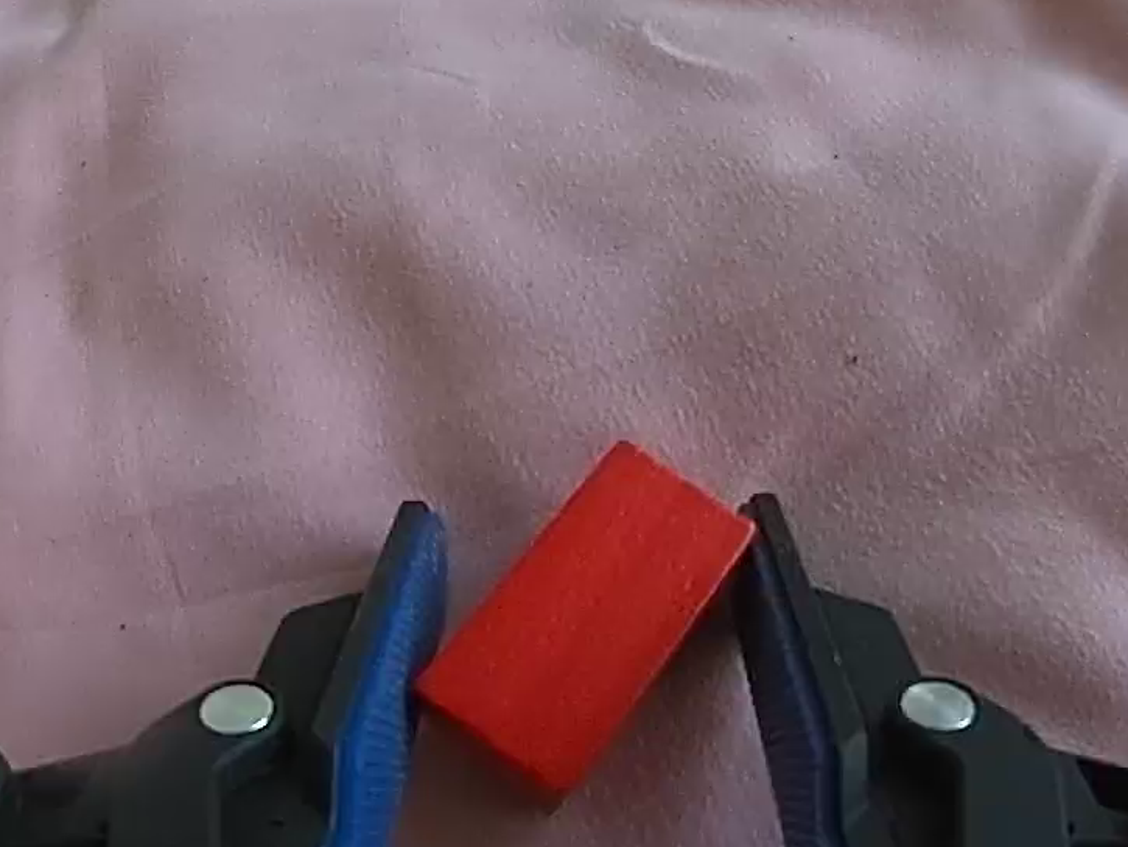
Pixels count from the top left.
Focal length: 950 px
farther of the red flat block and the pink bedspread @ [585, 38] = the pink bedspread
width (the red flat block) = 0.8 in
